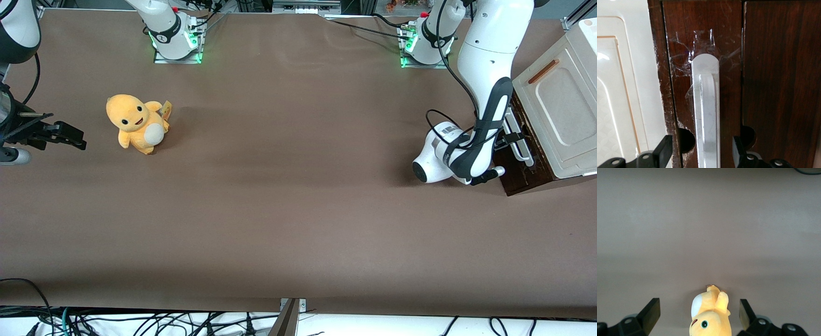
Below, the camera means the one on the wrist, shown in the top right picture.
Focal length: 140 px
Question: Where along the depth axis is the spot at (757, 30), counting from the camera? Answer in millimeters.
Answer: It's about 153 millimeters away.

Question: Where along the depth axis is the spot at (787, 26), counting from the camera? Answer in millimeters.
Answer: It's about 154 millimeters away.

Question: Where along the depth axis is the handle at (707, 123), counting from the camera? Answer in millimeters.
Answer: It's about 141 millimeters away.

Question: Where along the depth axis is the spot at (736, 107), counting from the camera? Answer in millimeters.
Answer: It's about 176 millimeters away.

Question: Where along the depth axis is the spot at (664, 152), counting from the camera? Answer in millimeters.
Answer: It's about 125 millimeters away.

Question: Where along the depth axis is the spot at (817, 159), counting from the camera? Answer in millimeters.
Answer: It's about 208 millimeters away.

